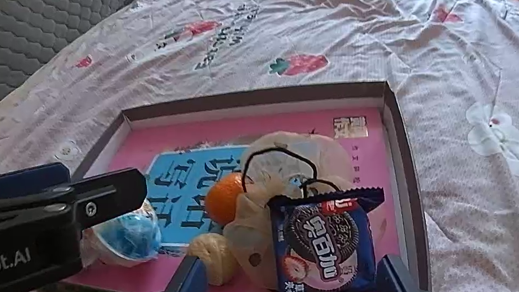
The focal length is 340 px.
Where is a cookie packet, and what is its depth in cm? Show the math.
Position in the image: (326, 250)
Opposite edges: (273, 252), (373, 244)
Size in pixels = sqrt((373 - 273)**2 + (252 - 244)**2) = 100 px
Physical size ~ 5.3 cm
Distance from the camera = focal length * physical size / size in pixels = 340 * 5.3 / 100 = 18.0 cm
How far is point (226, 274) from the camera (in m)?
0.20
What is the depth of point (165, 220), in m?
0.26
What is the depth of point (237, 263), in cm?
20.6
